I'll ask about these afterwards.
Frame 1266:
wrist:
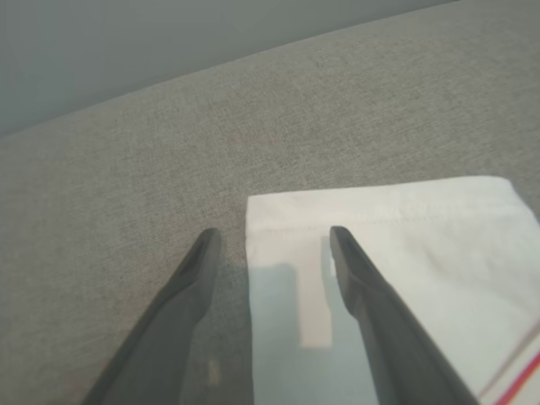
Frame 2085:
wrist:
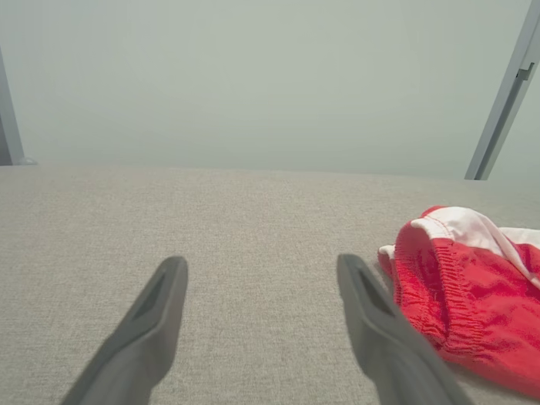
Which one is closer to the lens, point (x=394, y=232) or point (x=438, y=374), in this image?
point (x=438, y=374)

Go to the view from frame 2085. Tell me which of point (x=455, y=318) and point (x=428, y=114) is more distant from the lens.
point (x=428, y=114)

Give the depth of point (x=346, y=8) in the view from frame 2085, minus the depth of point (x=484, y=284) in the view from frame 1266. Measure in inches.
23.5 in

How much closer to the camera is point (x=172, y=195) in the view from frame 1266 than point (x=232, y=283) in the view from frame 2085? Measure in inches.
6.0 in

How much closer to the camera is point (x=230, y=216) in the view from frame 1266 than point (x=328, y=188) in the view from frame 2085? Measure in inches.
12.9 in

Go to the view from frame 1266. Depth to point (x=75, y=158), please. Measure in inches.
5.1 in

